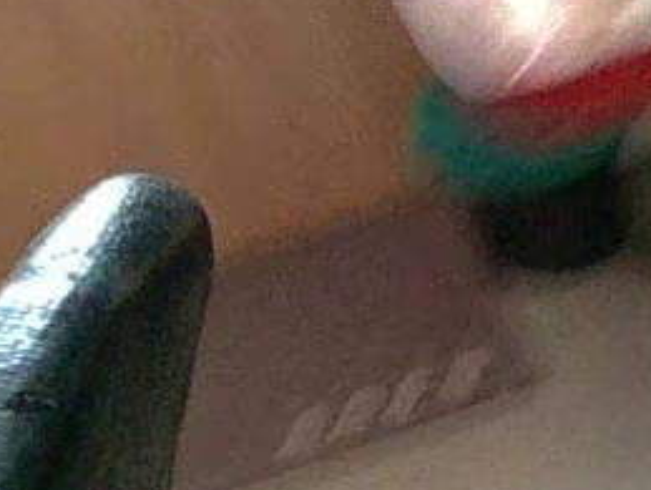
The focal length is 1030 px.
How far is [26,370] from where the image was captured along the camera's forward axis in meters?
0.07

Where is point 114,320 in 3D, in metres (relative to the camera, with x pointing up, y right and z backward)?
(-0.005, -0.016, -0.079)

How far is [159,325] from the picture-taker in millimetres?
89

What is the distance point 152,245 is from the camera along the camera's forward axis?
0.09 meters

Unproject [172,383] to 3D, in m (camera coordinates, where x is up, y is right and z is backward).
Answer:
(-0.012, -0.013, -0.094)

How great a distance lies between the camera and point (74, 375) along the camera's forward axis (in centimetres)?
7.2

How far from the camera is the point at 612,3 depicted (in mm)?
237

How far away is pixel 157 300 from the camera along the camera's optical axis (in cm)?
8.9

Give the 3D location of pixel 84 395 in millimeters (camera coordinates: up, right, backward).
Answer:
(-10, -16, -71)

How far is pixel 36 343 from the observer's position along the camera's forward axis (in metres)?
0.07

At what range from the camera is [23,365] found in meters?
0.07

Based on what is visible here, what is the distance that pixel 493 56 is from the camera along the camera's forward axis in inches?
9.62
